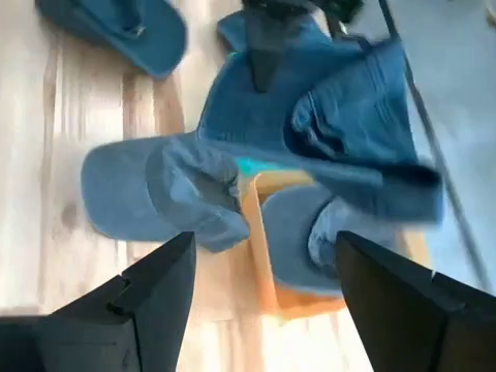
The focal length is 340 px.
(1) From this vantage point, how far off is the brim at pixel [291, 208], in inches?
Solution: 19.3 in
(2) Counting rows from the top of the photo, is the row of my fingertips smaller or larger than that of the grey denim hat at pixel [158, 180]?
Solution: larger
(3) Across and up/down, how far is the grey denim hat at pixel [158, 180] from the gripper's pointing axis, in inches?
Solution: left: 4.2 in, then down: 3.1 in
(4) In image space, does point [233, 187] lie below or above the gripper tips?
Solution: above
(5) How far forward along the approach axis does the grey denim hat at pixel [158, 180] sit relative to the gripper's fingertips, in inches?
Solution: 11.1 in
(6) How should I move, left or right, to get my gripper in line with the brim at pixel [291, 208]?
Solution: right
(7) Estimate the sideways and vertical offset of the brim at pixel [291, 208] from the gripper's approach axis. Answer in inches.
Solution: right: 2.6 in, then down: 5.7 in
